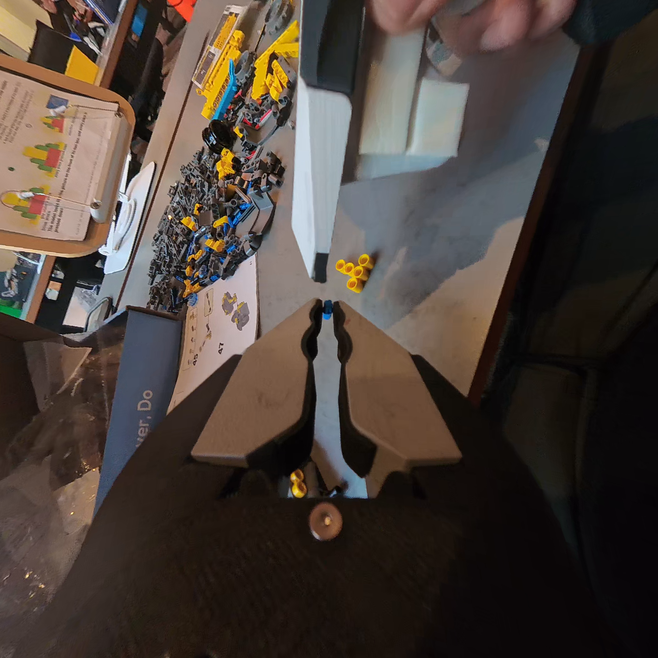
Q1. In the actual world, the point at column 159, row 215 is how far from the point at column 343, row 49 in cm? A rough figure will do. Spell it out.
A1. Fifty centimetres

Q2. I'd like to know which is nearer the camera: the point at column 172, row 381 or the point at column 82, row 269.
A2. The point at column 172, row 381

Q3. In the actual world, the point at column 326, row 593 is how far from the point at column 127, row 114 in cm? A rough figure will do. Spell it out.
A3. Seventy-two centimetres

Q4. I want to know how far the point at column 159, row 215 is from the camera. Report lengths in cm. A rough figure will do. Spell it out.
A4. Forty-six centimetres

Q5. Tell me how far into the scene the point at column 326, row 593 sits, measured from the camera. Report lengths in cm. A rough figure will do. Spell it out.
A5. Four centimetres

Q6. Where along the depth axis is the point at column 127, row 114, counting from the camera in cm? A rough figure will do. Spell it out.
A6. Forty-nine centimetres

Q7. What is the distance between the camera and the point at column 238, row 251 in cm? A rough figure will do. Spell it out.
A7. Twenty-eight centimetres

